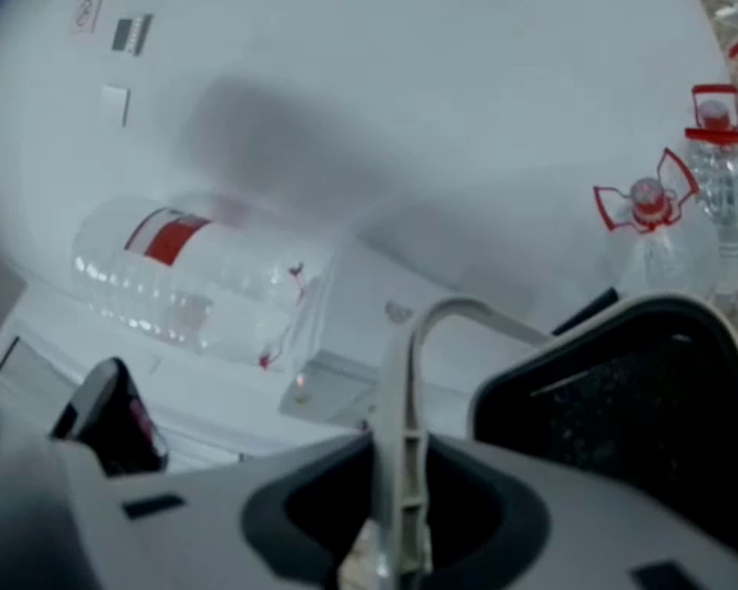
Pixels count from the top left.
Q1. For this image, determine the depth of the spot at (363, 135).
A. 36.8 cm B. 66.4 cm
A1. A

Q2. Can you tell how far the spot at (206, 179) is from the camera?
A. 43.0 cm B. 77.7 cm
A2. A

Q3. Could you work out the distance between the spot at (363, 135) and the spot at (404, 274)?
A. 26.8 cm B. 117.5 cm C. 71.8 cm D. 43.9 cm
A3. A

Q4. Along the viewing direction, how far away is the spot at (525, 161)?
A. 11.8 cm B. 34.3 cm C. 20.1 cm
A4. B

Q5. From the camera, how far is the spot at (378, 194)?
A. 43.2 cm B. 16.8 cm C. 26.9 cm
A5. A

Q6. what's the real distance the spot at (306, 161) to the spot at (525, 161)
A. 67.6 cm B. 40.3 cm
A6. B

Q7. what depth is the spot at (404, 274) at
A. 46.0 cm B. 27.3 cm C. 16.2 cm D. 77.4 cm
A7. A

